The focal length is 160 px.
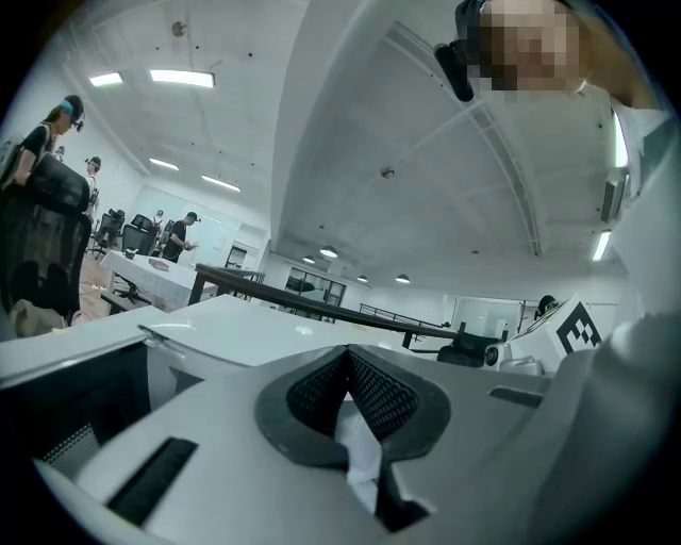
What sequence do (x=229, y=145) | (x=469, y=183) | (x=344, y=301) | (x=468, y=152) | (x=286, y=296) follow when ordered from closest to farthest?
(x=286, y=296)
(x=468, y=152)
(x=469, y=183)
(x=229, y=145)
(x=344, y=301)

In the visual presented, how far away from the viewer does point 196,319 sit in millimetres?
148

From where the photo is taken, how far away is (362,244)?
5287mm

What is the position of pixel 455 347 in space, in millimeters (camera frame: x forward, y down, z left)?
(1005, 592, -868)

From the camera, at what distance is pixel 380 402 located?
0.223ft

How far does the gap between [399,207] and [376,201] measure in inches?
21.46

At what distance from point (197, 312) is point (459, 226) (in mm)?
4413

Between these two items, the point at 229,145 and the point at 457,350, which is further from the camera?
the point at 229,145

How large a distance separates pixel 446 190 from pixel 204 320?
353.1 centimetres

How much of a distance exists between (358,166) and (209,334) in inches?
128.92

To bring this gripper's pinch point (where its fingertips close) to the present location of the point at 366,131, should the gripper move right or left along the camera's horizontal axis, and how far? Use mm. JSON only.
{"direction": "right", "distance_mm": 364}

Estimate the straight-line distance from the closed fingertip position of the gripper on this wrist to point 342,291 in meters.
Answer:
6.709

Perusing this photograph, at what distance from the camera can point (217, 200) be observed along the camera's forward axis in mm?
4043

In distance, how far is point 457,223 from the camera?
3.190 metres

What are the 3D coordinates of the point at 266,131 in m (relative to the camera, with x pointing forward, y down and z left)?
(2.367, -2.690, 1.460)

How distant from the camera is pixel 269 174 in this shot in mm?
3662

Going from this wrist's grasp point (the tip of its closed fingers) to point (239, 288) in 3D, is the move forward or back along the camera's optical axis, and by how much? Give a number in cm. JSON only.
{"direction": "forward", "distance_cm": 65.7}

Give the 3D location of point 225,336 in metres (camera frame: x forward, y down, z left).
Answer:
(0.145, 0.073, 0.127)

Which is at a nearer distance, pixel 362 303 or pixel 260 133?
pixel 260 133

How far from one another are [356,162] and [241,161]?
3.084 metres

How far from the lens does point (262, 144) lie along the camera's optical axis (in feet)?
8.909

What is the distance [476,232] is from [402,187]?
219.2 cm

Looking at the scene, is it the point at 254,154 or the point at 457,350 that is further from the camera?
the point at 254,154

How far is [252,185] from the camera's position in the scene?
4.216 m

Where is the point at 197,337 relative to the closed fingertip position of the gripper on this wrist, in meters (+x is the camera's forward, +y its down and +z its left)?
(0.005, 0.011, 0.145)

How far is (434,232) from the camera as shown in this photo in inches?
148.83

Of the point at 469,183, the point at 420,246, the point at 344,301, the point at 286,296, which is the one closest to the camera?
the point at 286,296
